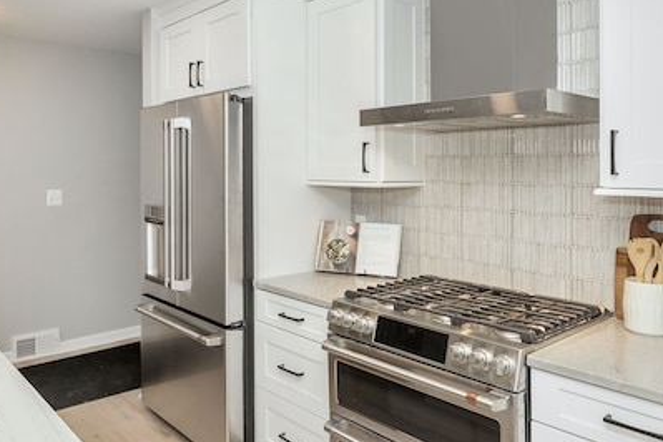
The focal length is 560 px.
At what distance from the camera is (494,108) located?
183 cm

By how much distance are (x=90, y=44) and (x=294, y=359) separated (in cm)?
297

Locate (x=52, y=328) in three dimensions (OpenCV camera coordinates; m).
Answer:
(-2.09, 0.80, 4.09)

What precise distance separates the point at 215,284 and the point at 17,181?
2210 mm

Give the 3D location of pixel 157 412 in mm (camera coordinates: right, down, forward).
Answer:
(-958, 1047, 3068)

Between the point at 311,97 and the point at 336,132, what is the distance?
9.5 inches

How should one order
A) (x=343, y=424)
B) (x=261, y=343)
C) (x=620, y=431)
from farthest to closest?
(x=261, y=343) > (x=343, y=424) > (x=620, y=431)

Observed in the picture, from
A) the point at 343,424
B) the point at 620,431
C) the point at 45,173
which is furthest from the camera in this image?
the point at 45,173

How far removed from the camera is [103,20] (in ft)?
11.1

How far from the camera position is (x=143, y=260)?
120 inches

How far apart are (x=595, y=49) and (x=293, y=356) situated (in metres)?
1.66

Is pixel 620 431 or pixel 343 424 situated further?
pixel 343 424

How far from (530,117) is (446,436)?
1.07 m

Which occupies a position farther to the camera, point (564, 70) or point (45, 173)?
point (45, 173)

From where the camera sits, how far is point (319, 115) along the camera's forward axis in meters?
2.68

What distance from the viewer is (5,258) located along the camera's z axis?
150 inches

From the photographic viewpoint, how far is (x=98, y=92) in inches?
166

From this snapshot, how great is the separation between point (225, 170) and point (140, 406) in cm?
165

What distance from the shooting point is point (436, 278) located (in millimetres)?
2608

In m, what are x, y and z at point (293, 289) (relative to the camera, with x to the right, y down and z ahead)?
(-0.17, 0.29, 2.44)

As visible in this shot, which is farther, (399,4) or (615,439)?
(399,4)

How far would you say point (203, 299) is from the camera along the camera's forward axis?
265cm

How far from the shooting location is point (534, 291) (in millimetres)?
2360
